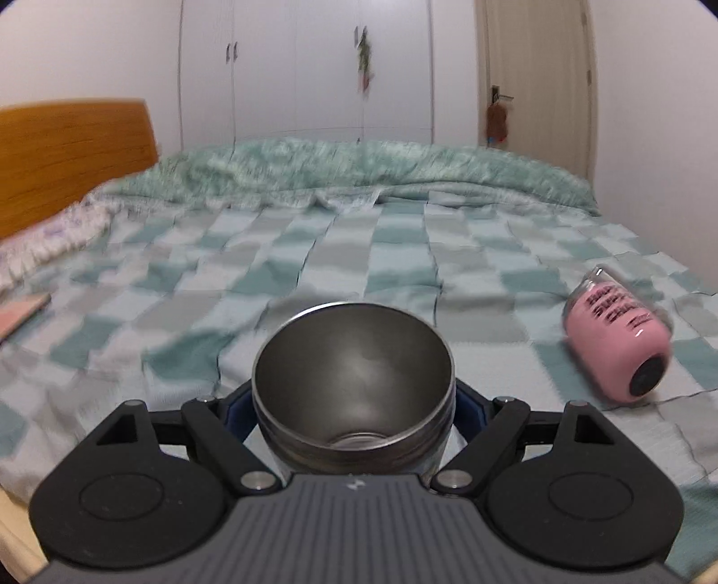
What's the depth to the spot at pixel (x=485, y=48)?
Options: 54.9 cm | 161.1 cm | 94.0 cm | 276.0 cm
161.1 cm
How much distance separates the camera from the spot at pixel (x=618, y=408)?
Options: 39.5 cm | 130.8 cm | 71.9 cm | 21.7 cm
21.7 cm
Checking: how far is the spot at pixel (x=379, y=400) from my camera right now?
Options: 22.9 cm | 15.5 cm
15.5 cm
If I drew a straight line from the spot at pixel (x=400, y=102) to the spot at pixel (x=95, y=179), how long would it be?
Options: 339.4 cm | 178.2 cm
178.2 cm
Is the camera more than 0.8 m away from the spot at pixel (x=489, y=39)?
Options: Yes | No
Yes
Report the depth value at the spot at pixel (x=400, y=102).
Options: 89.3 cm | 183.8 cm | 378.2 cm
183.8 cm
